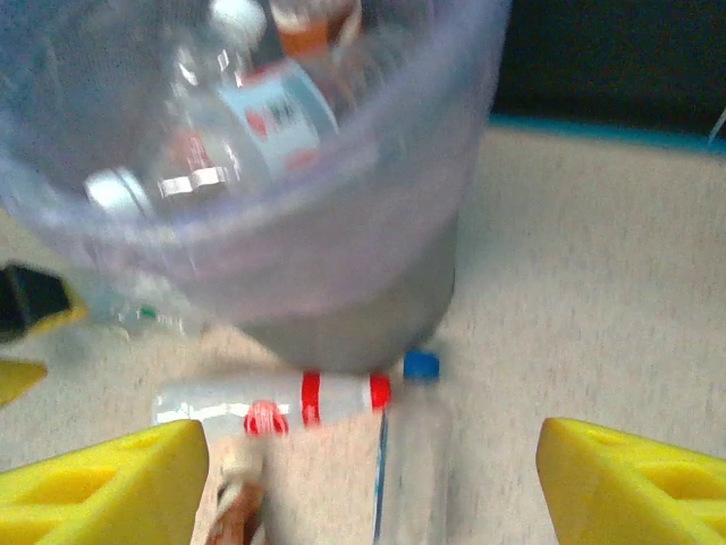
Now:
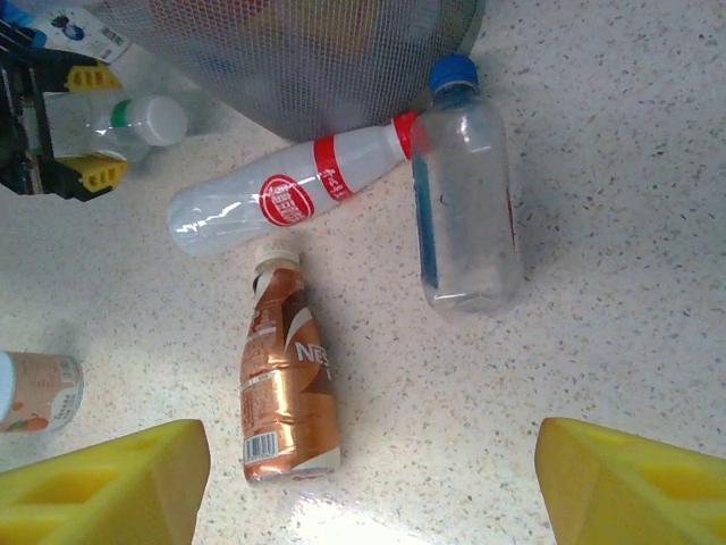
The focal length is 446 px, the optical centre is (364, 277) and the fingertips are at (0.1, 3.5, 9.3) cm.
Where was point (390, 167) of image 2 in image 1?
[358, 412]
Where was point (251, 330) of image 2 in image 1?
[211, 541]
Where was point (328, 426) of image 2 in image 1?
out of view
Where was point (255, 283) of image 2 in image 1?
[221, 491]
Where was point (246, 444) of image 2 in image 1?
out of view
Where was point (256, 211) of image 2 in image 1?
[238, 422]
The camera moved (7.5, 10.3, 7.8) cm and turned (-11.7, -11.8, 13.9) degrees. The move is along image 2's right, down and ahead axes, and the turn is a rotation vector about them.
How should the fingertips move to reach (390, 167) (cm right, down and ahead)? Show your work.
Same point in image 1: (358, 412)
Lens distortion: small
With the camera's turn undone = (358, 412) rotated by (11.7, 11.8, -13.9) degrees = (470, 306)
Parallax in y = 306 − 167 = 139 px
Pixels from centre = 306 − 277 = 29 px
Depth = (focal length × move down − pixels from centre × move ahead) ÷ parallax = (446 × 10.3 − 29 × 7.8) ÷ 139 = (4593.8 − 226.2) ÷ 139 = 4367.6 ÷ 139 = 31.4 cm
Right of the camera = (x − centre x) × depth ÷ focal length = (390 − 364) × 31.4 ÷ 446 = 1.8 cm
Down from the camera = (y − centre y) × depth ÷ focal length = (167 − 277) × 31.4 ÷ 446 = -7.7 cm
Offset = (right, down, depth) − fingertips = (1.8, -7.7, 31.4) − (0.1, 3.5, 9.3) = (1.7, -11.2, 22.1) cm
Between the fingers? no
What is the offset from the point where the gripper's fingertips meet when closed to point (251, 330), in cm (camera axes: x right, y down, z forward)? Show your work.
Same point in image 1: (211, 541)
Lens distortion: small
With the camera's turn undone = (211, 541) rotated by (11.7, 11.8, -13.9) degrees = (365, 439)
Parallax in x = 365 − 251 = 114 px
Pixels from centre = 365 − 364 = 1 px
Depth = (focal length × move right − pixels from centre × move ahead) ÷ parallax = (446 × 7.5 − 1 × 7.8) ÷ 114 = (3345 − 7.8) ÷ 114 = 3337.2 ÷ 114 = 29.3 cm
Right of the camera = (x − centre x) × depth ÷ focal length = (251 − 364) × 29.3 ÷ 446 = -7.4 cm
Down from the camera = (y − centre y) × depth ÷ focal length = (330 − 277) × 29.3 ÷ 446 = 3.5 cm
Offset = (right, down, depth) − fingertips = (-7.4, 3.5, 29.3) − (0.1, 3.5, 9.3) = (-7.5, 0.0, 20.0) cm
Between the fingers? no
